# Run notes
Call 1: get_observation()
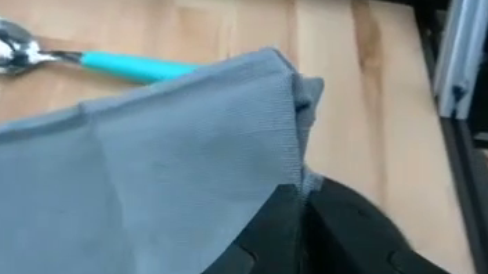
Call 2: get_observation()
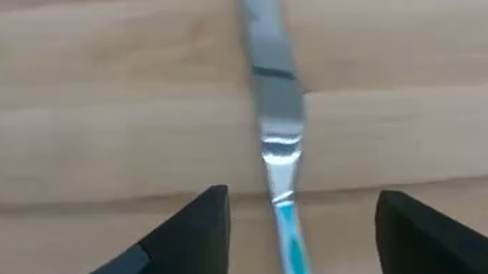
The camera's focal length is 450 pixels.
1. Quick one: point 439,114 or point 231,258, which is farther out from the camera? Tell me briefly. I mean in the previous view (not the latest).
Point 439,114 is deeper.
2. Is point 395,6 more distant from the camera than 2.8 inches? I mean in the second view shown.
yes
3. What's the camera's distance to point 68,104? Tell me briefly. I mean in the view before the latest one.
The camera is 10.3 inches from point 68,104.
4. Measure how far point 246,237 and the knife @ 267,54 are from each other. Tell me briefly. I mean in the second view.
Straight line: 2.8 inches.
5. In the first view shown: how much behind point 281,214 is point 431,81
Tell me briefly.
Around 8.9 inches deeper.
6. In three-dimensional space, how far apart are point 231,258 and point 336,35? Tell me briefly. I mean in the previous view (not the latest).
I'd say 11.0 inches.
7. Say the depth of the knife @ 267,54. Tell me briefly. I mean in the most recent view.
Depth: 6.9 inches.
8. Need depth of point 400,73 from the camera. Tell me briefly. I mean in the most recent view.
Depth: 6.7 inches.
